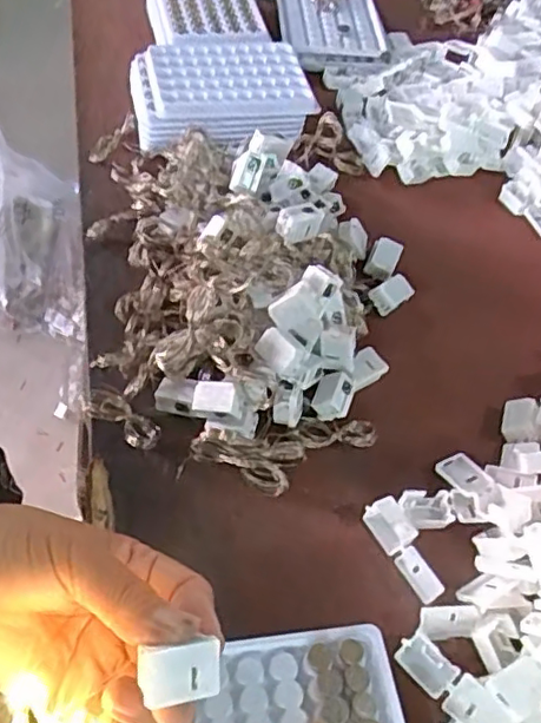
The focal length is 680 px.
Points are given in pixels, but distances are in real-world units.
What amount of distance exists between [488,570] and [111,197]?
1.155ft

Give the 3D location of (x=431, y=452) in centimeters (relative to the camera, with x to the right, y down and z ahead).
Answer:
(9.5, 5.4, 41.0)

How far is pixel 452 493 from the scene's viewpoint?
1.256 ft

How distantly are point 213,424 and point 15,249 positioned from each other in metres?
0.985

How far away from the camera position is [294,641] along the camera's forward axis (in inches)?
12.44

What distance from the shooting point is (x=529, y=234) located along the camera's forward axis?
53.4cm

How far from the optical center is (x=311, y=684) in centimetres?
30.7

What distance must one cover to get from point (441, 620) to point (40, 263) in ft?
3.637

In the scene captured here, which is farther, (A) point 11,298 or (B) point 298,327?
(A) point 11,298

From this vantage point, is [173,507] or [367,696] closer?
[367,696]

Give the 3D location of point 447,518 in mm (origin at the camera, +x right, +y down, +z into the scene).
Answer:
(96, 85, 377)

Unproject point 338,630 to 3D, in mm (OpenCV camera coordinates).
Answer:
(32, 126, 319)

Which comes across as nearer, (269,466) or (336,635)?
(336,635)

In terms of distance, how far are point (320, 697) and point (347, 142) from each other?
423 mm

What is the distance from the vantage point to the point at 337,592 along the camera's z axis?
350mm

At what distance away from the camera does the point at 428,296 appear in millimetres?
495

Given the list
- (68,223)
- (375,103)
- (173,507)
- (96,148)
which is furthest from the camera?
(68,223)

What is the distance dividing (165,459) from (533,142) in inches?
15.77

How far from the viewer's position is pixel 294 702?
30.1 cm

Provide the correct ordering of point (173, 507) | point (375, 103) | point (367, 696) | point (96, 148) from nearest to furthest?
point (367, 696) < point (173, 507) < point (96, 148) < point (375, 103)

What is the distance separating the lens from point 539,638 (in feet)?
1.029

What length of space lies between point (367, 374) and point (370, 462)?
0.187ft

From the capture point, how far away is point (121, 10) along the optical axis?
2.200 ft
